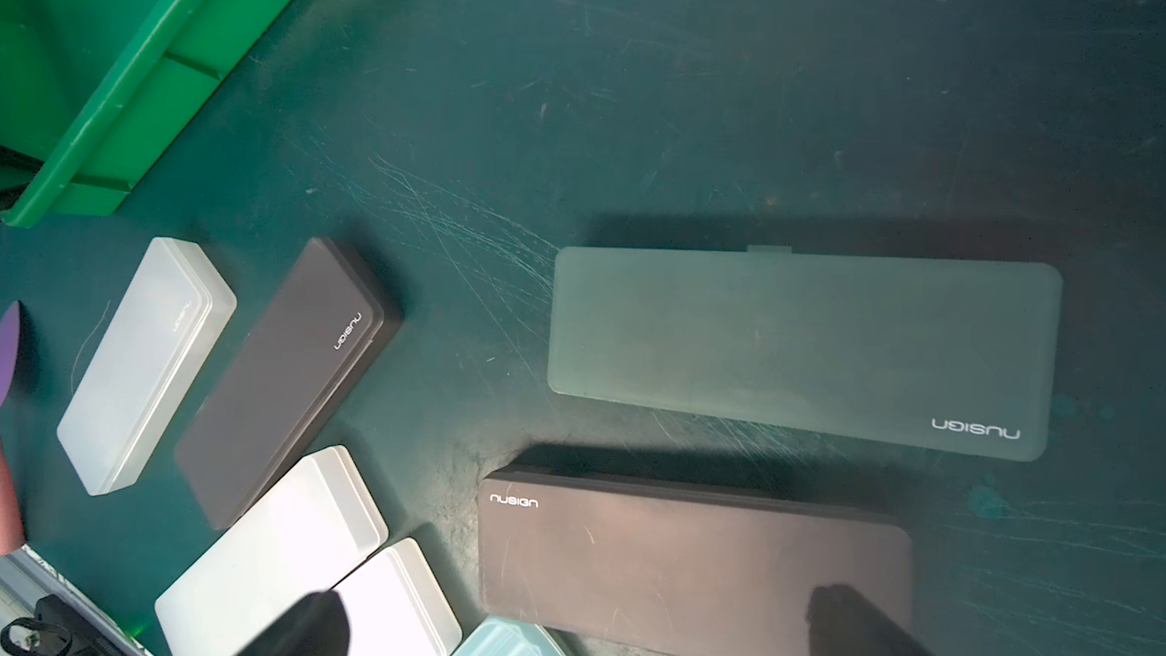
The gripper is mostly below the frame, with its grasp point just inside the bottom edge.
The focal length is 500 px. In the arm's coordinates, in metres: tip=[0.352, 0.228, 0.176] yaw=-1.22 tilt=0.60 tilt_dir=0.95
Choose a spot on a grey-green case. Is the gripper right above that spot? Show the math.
Grey-green case: pixel (877, 348)
Spot straight below the gripper: (687, 463)
Offset right in the picture ≈ 0.077 m
Offset up in the picture ≈ 0.053 m
Picture right, in the arm's axes = (cos(yaw), sin(yaw)) = (cos(-1.22), sin(-1.22)) = (0.344, -0.939)
Picture up, in the arm's axes = (-sin(yaw), cos(yaw)) = (0.939, 0.344)
Move = offset right * picture right + offset up * picture up = 0.077 * (0.344, -0.939) + 0.053 * (0.939, 0.344) = (0.076, -0.054) m
Goal = tip + move = (0.352, 0.228) + (0.076, -0.054) = (0.428, 0.174) m
Distance to move = sqrt(0.076^2 + (-0.054)^2) = 0.093 m
Lined up (within 0.02 m)? 0.093 >= 0.02, so no
